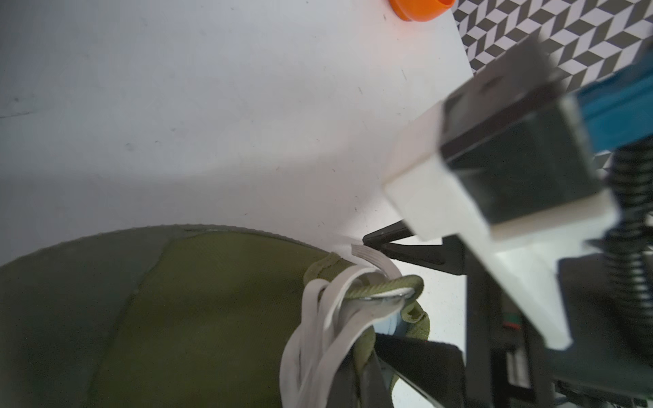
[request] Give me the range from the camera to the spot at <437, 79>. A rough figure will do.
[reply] roughly 41 centimeters
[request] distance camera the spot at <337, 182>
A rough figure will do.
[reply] roughly 25 centimeters
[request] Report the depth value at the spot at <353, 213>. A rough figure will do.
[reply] roughly 26 centimeters
